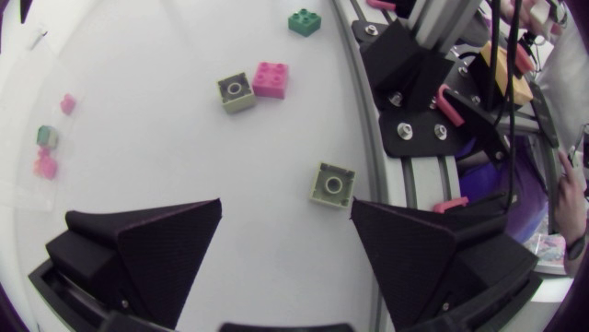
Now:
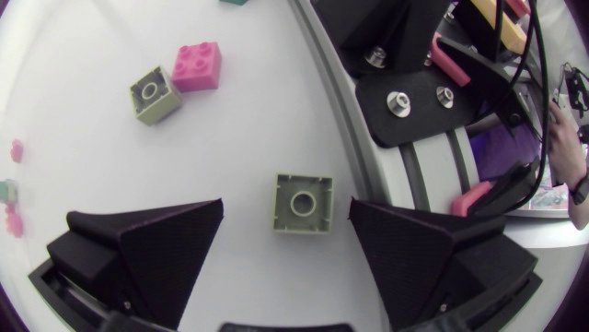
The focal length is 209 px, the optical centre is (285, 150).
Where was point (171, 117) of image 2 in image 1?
[246, 112]
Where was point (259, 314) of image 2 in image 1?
[281, 268]
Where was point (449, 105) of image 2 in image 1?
[443, 138]
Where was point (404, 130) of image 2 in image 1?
[406, 148]
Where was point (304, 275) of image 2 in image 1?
[322, 241]
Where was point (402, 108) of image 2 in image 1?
[406, 134]
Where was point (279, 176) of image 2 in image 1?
[321, 164]
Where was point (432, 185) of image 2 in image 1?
[420, 188]
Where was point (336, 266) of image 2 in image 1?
[346, 240]
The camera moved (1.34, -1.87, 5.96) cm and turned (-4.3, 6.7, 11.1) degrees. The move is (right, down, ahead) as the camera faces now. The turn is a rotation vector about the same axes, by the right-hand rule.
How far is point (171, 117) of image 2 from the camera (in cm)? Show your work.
Same point in image 1: (246, 112)
Lens distortion: too large to triangulate
Depth ≈ 13.8 cm
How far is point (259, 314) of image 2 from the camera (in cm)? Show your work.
Same point in image 1: (281, 268)
Lens distortion: too large to triangulate
Depth ≈ 10.6 cm
